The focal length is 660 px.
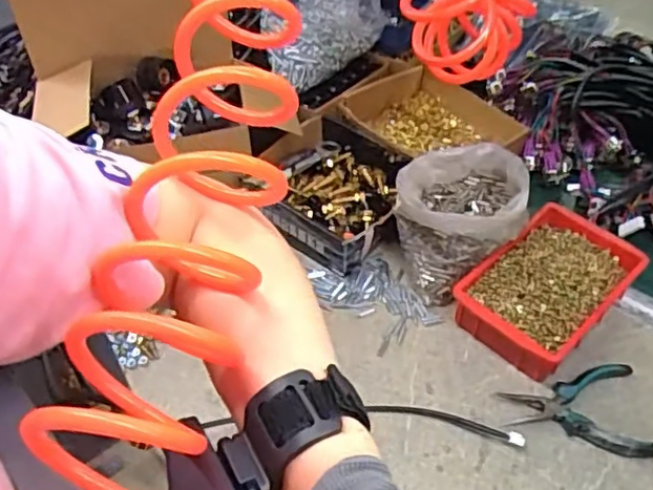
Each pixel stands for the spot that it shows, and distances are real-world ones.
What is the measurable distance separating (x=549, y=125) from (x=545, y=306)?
33.4 centimetres

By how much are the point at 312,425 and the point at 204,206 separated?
14.4 centimetres

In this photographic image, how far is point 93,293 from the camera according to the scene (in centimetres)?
29.8

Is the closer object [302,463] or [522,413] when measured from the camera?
[302,463]

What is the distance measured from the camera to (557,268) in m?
0.729

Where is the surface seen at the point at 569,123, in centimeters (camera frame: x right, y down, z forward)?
(33.0, -16.5, 90.4)

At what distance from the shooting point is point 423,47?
562mm

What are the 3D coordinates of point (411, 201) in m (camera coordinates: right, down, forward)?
(0.094, -0.047, 0.733)

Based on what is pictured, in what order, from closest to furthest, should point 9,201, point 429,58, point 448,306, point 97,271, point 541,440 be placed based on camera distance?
point 9,201
point 97,271
point 429,58
point 541,440
point 448,306

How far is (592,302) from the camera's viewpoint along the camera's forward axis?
27.95 inches

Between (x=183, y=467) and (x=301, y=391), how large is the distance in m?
0.061

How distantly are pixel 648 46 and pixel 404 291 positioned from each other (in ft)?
1.935

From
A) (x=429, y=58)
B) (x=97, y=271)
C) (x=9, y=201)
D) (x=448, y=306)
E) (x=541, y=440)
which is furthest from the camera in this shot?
(x=448, y=306)

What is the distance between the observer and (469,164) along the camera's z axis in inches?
30.03

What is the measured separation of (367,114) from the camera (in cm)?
101.3

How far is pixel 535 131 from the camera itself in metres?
0.910

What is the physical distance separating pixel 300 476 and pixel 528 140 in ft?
2.465

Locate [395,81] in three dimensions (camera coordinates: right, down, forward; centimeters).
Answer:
(10.4, -24.8, 100.9)

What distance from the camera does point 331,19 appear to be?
0.902m

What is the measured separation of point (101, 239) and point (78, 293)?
0.085 ft

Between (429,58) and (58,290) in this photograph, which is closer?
(58,290)

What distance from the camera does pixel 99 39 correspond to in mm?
854

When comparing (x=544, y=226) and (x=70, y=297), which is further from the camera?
(x=544, y=226)
